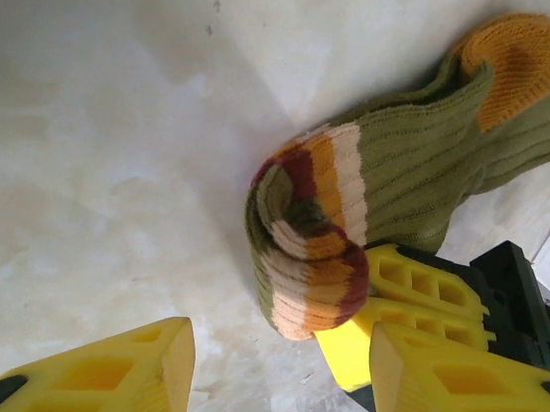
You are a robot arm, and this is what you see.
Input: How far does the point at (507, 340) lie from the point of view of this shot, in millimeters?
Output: 141 mm
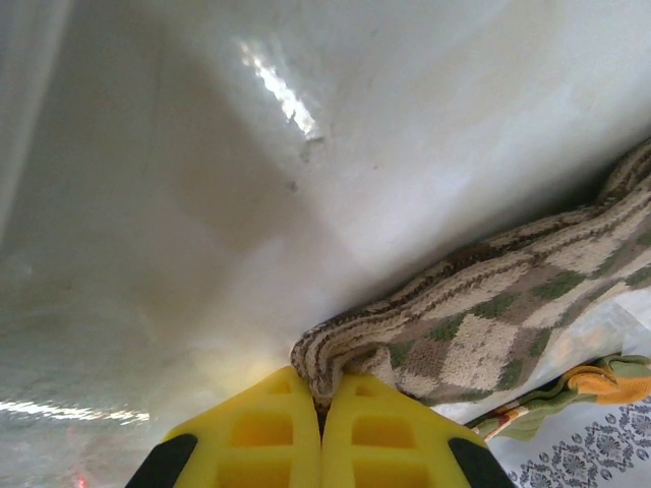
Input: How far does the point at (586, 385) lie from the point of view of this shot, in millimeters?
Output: 314 mm
